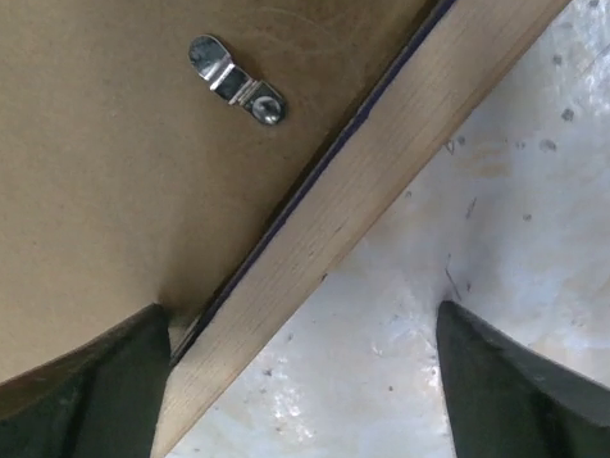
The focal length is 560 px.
range to the point at (365,175) (centimetres): 11.4
range to the point at (271,280) (centimetres): 13.4
range to the point at (277,146) (centimetres): 12.5
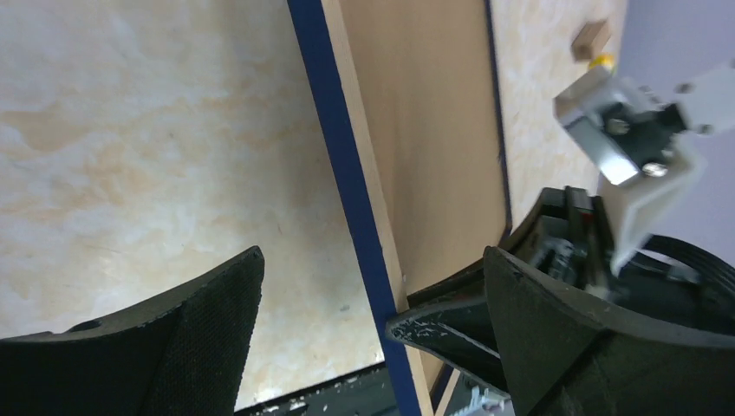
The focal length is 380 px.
range to the point at (143,232) (centimetres): 27.0
range to the point at (667,265) (centimetres): 16.6
range to the point at (418,256) (centimetres): 28.2
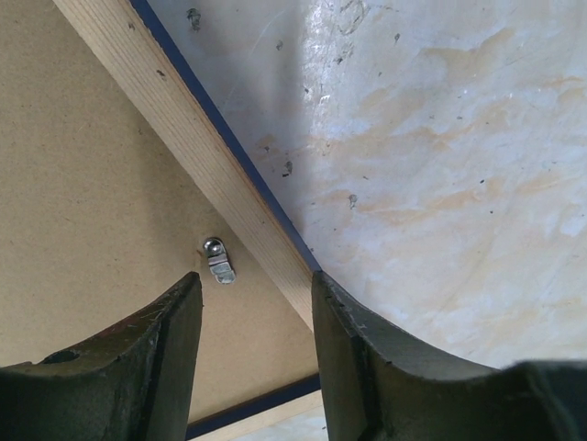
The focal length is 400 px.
range to the point at (96,291) (centimetres): 15.0
range to the point at (44,73) (centimetres): 10.3
range to the point at (25,181) (centimetres): 12.0
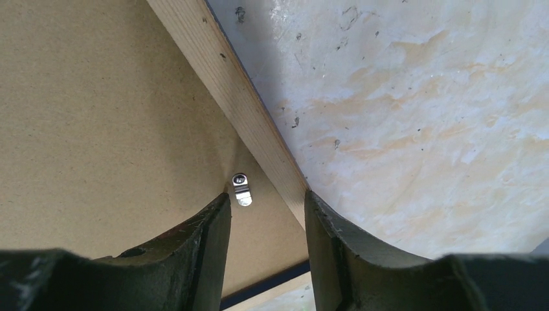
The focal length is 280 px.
range to the point at (443,175) (centimetres): 19.8
range to the point at (273,207) (centimetres): 16.6
range to the point at (42,134) (centimetres): 10.8
